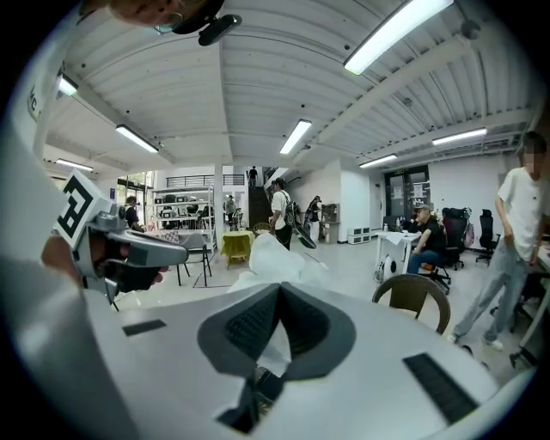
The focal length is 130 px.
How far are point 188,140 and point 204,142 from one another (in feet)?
1.23

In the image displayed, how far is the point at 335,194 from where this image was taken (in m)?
4.06

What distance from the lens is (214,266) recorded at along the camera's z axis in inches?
96.14

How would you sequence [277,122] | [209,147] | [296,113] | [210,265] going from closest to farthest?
1. [296,113]
2. [277,122]
3. [210,265]
4. [209,147]

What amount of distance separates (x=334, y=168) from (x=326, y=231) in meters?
2.12

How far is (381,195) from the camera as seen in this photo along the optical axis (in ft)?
14.27

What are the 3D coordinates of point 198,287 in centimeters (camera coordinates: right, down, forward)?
(-125.9, 106.0, 168.9)

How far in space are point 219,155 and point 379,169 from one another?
18.602 ft

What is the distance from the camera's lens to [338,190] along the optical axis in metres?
3.96

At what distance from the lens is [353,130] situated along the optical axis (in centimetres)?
231.0

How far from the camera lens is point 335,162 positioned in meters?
3.96

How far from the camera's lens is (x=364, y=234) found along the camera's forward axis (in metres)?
3.81

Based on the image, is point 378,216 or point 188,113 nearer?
point 188,113

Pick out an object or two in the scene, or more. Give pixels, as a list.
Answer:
- white bag [273, 255]

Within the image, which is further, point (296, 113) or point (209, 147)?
point (209, 147)

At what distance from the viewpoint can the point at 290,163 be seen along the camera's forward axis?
14.054ft

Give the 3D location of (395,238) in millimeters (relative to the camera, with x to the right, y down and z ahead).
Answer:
(1614, 269, 1444)

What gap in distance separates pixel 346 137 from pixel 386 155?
1.38 metres
